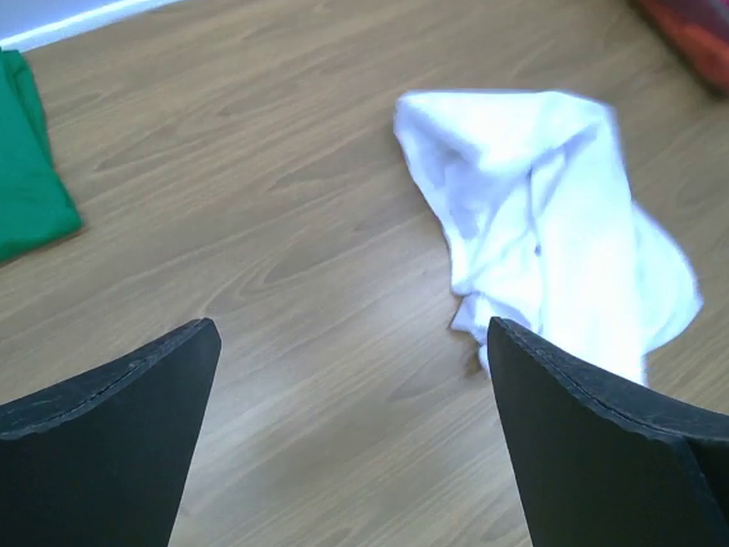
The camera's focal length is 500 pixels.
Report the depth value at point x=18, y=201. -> 40.9 cm
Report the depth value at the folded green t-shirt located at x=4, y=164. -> 41.8 cm
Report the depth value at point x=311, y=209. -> 46.7 cm
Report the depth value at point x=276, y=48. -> 51.5 cm
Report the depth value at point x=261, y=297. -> 43.7 cm
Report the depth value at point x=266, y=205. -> 46.2 cm
